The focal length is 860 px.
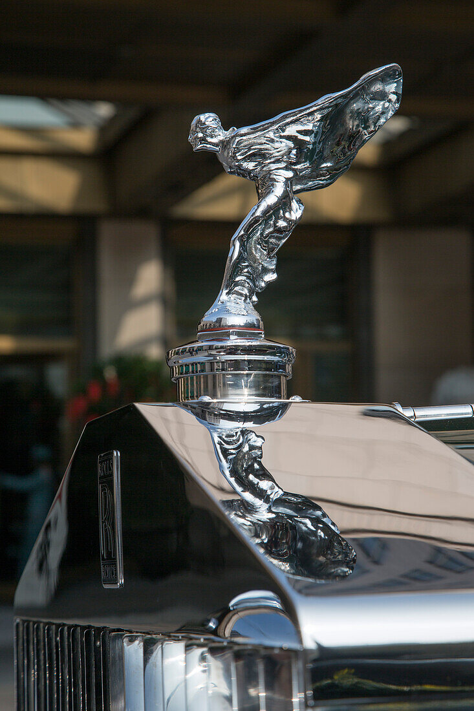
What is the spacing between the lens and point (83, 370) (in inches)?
320

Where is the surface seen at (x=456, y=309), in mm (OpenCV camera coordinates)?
(2284, -475, 8914)

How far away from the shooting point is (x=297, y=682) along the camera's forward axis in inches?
14.7

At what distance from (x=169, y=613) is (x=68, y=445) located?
743cm

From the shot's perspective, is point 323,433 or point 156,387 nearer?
point 323,433

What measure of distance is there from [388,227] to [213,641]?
28.1 ft

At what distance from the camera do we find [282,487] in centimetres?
50

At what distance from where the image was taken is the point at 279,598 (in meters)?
0.38

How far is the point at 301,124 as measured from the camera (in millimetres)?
665

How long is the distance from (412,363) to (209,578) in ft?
27.9

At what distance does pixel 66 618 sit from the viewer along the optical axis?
627mm

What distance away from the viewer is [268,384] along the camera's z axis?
1.97ft

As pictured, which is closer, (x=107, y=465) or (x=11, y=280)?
(x=107, y=465)

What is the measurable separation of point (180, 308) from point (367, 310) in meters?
1.92

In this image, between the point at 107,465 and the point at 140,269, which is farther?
the point at 140,269

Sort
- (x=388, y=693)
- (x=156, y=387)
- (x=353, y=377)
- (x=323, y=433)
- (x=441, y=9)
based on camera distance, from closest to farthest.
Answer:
(x=388, y=693), (x=323, y=433), (x=441, y=9), (x=156, y=387), (x=353, y=377)

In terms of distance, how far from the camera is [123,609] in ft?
1.71

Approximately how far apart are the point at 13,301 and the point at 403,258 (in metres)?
3.91

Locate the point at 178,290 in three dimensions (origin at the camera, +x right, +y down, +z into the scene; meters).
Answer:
(-0.58, -0.64, 8.47)

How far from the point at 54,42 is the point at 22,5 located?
0.54 meters

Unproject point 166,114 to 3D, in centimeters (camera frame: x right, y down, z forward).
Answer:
(-55, -188, 667)

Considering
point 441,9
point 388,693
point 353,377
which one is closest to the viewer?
point 388,693

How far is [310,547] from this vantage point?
0.43 meters
